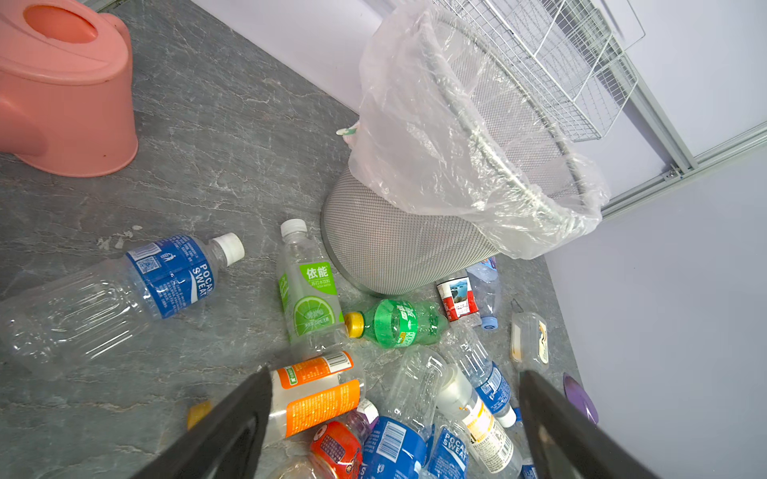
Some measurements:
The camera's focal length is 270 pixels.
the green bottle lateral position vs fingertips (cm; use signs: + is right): +1.9
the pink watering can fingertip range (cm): 33.4
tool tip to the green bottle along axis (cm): 21.3
